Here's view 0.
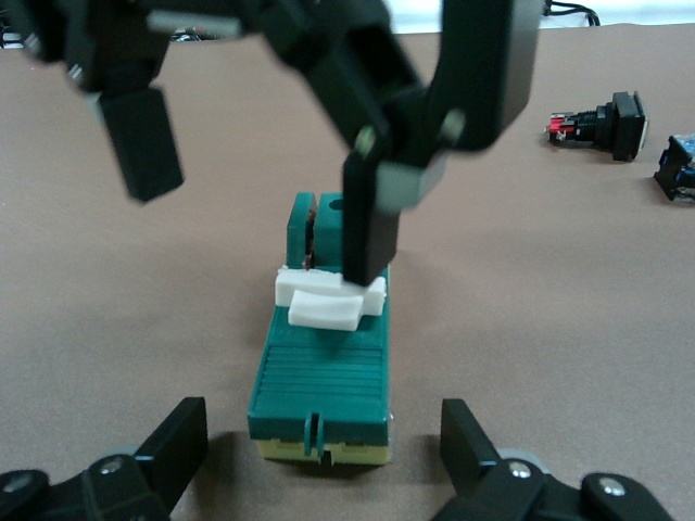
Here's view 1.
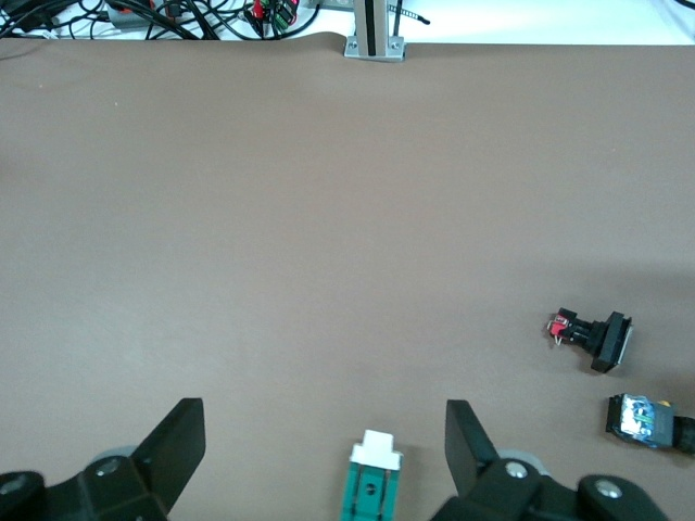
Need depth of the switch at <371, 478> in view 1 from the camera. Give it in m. approximately 0.333 m
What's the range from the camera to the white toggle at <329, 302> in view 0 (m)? approximately 0.141 m
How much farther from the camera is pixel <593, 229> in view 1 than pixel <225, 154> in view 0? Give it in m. 0.118 m
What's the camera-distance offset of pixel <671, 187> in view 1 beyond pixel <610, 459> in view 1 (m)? approximately 0.095 m
